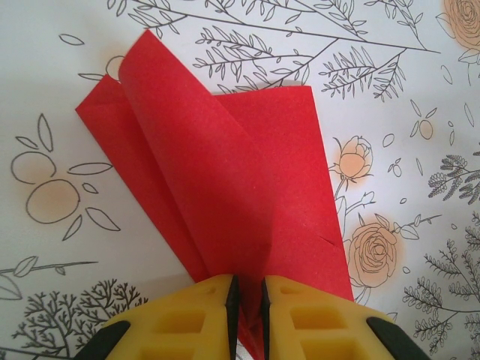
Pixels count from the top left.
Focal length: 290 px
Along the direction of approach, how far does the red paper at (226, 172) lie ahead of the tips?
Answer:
Around 0.5 inches forward.
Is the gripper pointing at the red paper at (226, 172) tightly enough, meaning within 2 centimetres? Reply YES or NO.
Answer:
NO.
